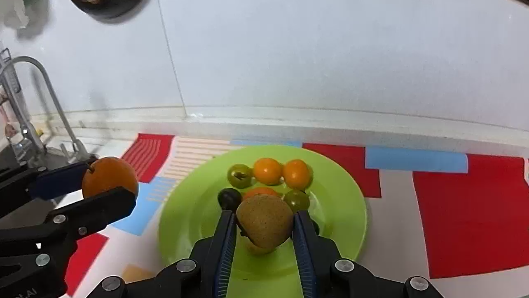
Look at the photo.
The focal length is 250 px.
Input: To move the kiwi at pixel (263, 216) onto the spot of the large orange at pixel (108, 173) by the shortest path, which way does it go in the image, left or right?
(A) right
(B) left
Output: B
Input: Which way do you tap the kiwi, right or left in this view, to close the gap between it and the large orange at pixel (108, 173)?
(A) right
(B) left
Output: B
